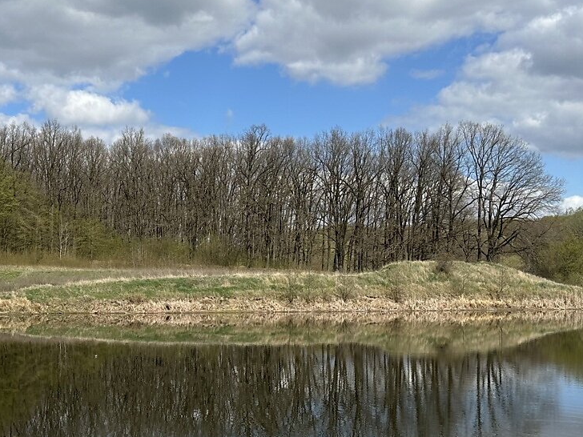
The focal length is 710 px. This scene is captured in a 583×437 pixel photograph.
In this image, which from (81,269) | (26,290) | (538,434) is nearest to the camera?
(538,434)

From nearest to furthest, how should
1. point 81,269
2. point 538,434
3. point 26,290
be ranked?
point 538,434 → point 26,290 → point 81,269

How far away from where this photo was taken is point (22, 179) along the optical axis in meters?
61.9

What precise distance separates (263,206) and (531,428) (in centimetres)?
5228

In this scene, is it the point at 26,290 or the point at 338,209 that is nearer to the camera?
the point at 26,290

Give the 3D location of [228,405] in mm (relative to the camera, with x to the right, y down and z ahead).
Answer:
(-1606, 4761, 17690)

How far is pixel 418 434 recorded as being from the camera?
15427 millimetres

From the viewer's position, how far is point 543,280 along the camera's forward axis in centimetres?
5653

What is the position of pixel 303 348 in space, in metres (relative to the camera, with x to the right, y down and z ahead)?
(0.41, 5.30, 28.84)

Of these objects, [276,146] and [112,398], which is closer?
[112,398]

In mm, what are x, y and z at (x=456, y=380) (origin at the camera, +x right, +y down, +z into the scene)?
(4957, 5013, 22446)

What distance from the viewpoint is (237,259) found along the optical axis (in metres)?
64.5

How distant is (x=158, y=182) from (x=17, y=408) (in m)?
54.5

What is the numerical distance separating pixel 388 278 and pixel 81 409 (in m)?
35.4

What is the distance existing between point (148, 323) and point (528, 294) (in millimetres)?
30118

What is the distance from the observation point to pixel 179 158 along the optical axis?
6959 centimetres

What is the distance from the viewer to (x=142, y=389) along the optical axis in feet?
62.1

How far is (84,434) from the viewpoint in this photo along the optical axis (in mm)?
14227

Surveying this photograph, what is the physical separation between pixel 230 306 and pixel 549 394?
2406 cm

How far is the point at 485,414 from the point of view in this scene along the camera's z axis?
17716 mm

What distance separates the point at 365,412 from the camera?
17422 mm

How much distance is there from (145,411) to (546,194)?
188 feet

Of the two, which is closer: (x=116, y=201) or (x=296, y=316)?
(x=296, y=316)
